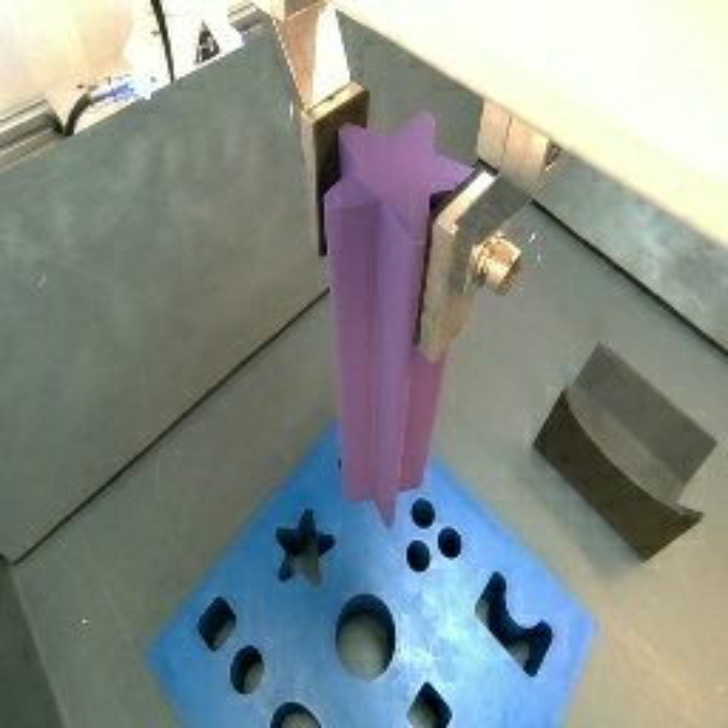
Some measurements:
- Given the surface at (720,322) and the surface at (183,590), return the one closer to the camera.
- the surface at (183,590)
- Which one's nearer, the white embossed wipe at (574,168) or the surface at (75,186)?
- There isn't a white embossed wipe in this view.
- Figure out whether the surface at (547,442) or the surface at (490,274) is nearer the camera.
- the surface at (490,274)
